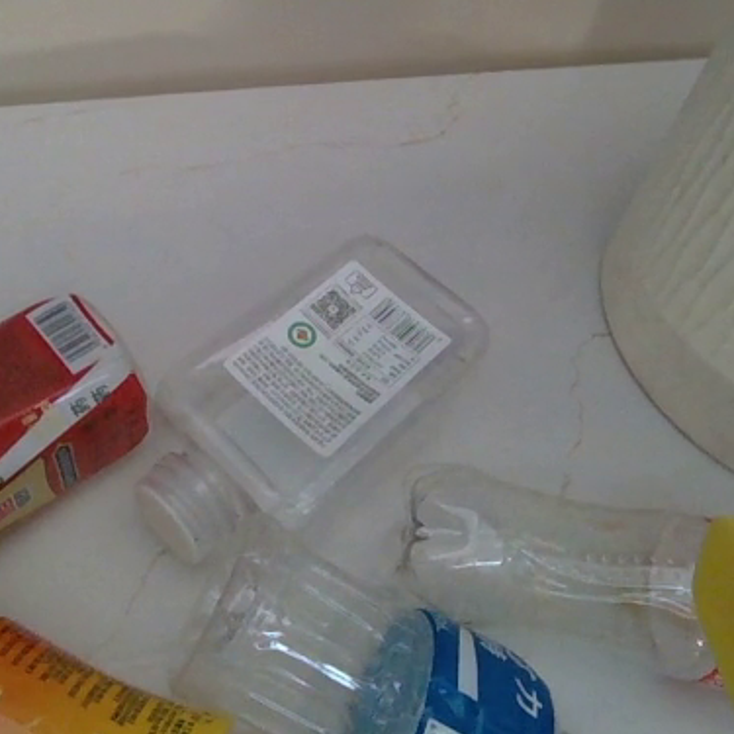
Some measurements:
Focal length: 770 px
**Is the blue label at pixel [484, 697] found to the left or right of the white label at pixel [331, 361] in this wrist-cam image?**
Right.

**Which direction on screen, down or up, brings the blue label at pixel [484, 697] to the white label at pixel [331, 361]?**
Up.

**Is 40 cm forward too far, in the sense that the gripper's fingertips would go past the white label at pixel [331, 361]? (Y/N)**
Y.

